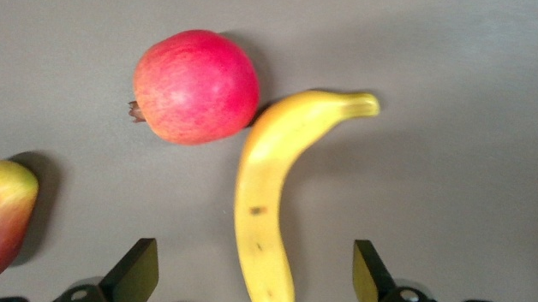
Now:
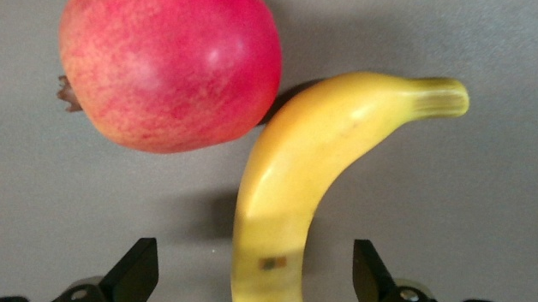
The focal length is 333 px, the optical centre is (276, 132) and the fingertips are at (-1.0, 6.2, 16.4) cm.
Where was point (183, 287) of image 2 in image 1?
[205, 237]
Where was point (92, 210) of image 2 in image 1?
[143, 185]
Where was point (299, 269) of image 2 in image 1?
[276, 214]
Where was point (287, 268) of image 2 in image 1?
[268, 214]
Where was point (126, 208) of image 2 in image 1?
[166, 183]
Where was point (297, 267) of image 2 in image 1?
[275, 213]
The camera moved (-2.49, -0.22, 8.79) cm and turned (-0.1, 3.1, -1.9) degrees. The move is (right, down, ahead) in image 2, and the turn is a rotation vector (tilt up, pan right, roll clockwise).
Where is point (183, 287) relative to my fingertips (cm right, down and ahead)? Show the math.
Same point in image 1: (205, 237)
Lens distortion: small
With the camera's turn undone = (205, 237) rotated by (0.1, -3.1, 1.9) degrees = (182, 235)
Disparity in y = 235 - 287 = -52 px
Pixels from centre = 235 - 132 = 103 px
Depth = (focal length * move down - pixels from centre * move ahead) / disparity = (333 * (-0.22) - 103 * 8.79) / (-52) = (-73.26 - 905.37) / (-52) = -978.63 / (-52) = 18.8 cm
Right of the camera = (x - centre x) * depth / focal length = (183 - 276) * 18.8 / 333 = -5.3 cm
Down from the camera = (y - centre y) * depth / focal length = (287 - 132) * 18.8 / 333 = 8.8 cm
From the fingertips = (right, down, depth) - fingertips = (-5.3, 8.8, 18.8) - (-1.0, 6.2, 16.4) = (-4.3, 2.6, 2.4) cm
Between the fingers? no
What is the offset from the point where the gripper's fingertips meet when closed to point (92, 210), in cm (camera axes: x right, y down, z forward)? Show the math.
Same point in image 1: (143, 185)
Lens distortion: small
With the camera's turn undone = (143, 185) rotated by (0.1, -3.1, 1.9) degrees = (120, 181)
Disparity in y = 181 - 210 = -29 px
Pixels from centre = 181 - 132 = 49 px
Depth = (focal length * move down - pixels from centre * move ahead) / disparity = (333 * (-0.22) - 49 * 8.79) / (-29) = (-73.26 - 430.71) / (-29) = -503.97 / (-29) = 17.4 cm
Right of the camera: about -9.7 cm
Down from the camera: about 4.2 cm
From the fingertips = (right, down, depth) - fingertips = (-9.7, 4.2, 17.4) - (-1.0, 6.2, 16.4) = (-8.7, -2.0, 1.0) cm
Between the fingers? no
